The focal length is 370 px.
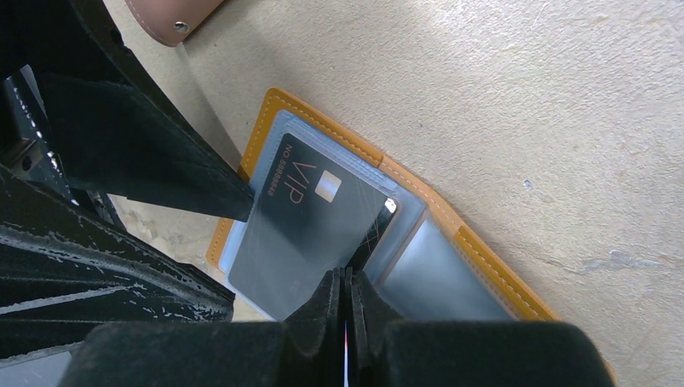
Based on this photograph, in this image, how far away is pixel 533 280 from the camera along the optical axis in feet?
0.420

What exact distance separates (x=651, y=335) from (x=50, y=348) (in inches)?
7.30

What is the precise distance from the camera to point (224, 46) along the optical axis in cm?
17.6

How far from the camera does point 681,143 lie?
0.101 metres

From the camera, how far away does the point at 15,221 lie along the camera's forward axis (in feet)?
0.262

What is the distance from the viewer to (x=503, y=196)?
128 millimetres

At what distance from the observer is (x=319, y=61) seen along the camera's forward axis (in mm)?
153

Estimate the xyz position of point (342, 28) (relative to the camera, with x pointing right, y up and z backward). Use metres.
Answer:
(0.000, 0.065, -0.145)

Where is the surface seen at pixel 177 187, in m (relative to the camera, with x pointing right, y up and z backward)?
(-0.069, 0.003, -0.158)

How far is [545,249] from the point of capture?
0.407 ft

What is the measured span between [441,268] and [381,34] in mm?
90

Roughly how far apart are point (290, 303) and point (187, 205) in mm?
63

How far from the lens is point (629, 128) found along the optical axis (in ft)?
0.350

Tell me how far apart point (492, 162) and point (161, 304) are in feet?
0.390

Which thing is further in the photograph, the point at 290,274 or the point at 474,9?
the point at 290,274

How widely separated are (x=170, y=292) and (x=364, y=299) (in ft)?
0.193

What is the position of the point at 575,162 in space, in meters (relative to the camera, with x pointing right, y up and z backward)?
(0.074, 0.010, -0.115)

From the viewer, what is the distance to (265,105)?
0.164 meters

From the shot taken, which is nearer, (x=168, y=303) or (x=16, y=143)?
(x=168, y=303)

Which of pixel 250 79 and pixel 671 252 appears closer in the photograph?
pixel 671 252
